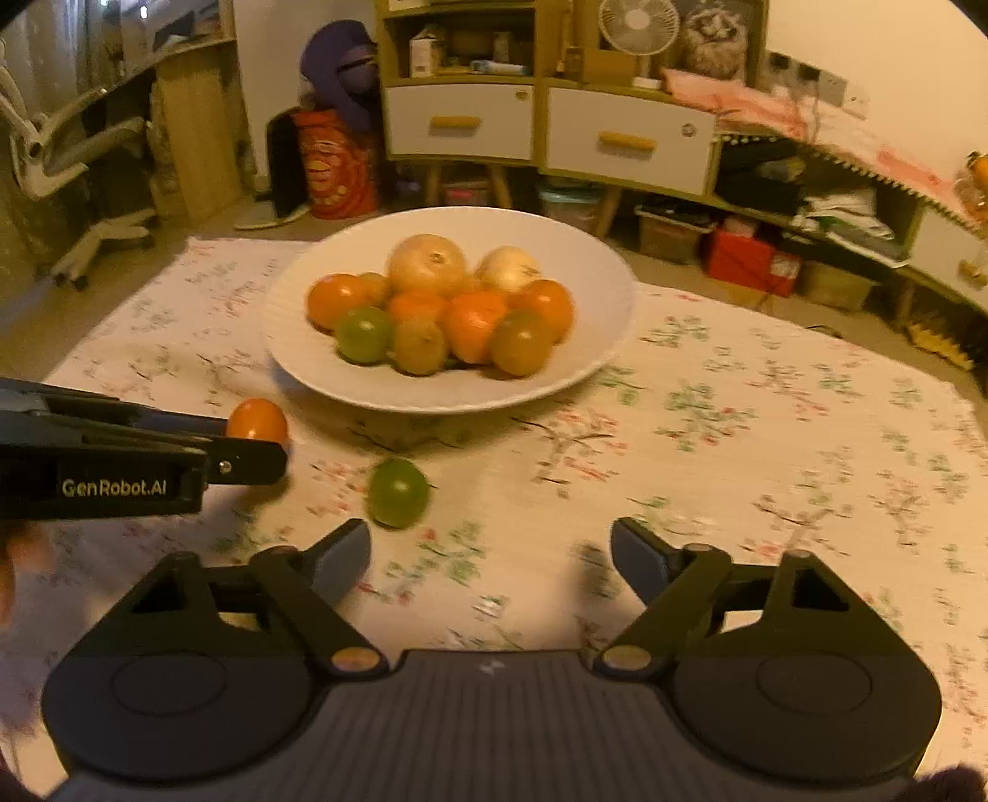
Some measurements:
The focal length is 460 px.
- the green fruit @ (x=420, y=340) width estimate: 2.6 centimetres.
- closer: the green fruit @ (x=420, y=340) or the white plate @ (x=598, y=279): The green fruit.
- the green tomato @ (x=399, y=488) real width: 2.5 centimetres.
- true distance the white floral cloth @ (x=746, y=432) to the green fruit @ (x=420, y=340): 17.2 centimetres.
